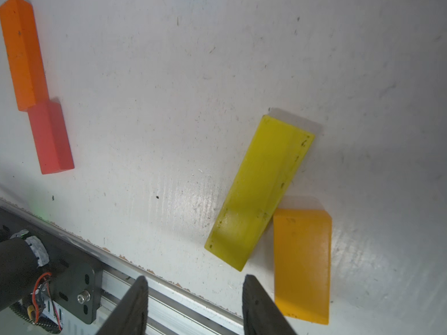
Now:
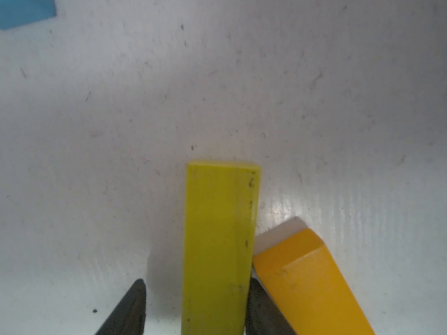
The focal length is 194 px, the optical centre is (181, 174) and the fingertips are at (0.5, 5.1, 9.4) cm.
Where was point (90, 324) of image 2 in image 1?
[150, 205]
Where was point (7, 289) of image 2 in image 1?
[110, 160]
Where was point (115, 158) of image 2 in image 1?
[212, 98]
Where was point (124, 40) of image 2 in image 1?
[252, 17]
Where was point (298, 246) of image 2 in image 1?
[310, 214]
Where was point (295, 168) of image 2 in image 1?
[341, 150]
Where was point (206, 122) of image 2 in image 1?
[287, 93]
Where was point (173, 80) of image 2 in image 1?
[275, 55]
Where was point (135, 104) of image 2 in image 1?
[241, 64]
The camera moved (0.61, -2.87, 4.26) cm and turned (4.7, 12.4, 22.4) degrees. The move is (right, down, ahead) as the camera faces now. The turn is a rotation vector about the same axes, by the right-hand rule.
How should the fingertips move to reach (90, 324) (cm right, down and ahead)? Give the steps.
Match in image 1: (150, 205)
Lens distortion: small
With the camera's turn undone = (150, 205) rotated by (-4.7, -12.4, -22.4) degrees = (124, 242)
Disparity in y = 242 - 324 = -82 px
Pixels from centre = 242 - 174 = 68 px
Depth = (focal length × move down - pixels from centre × move ahead) / disparity = (194 × (-2.87) - 68 × 4.26) / (-82) = (-556.78 - 289.68) / (-82) = -846.46 / (-82) = 10.3 cm
Right of the camera ≈ -4.9 cm
Down from the camera ≈ 7.5 cm
Offset = (right, down, depth) - fingertips = (-4.9, 7.5, 10.3) - (0.5, 5.1, 9.4) = (-5.4, 2.4, 0.9) cm
If I closed now, would that point be between the fingertips? no
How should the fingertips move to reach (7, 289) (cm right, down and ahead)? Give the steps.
Match in image 1: (110, 160)
Lens distortion: small, but non-square pixels can throw off triangulation
Depth by eye ≈ 11.1 cm
Right of the camera ≈ -10.1 cm
Down from the camera ≈ 6.2 cm
Offset = (right, down, depth) - fingertips = (-10.1, 6.2, 11.1) - (0.5, 5.1, 9.4) = (-10.6, 1.1, 1.7) cm
If I closed now, would that point be between the fingertips? no
